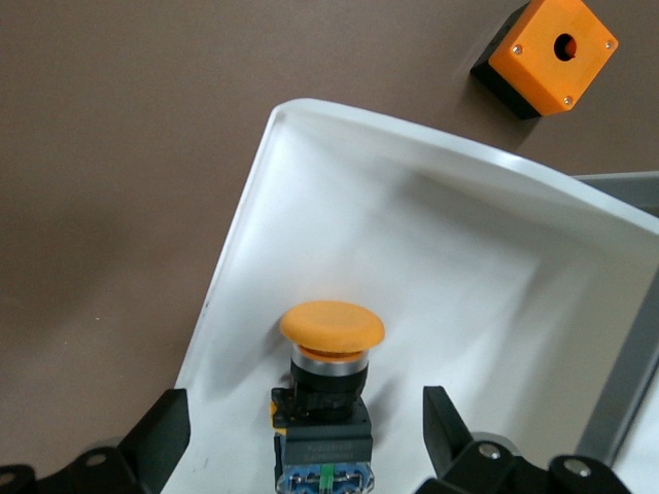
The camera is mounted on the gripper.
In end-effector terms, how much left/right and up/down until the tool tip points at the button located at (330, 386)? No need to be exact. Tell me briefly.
1 cm right and 1 cm up, roughly.
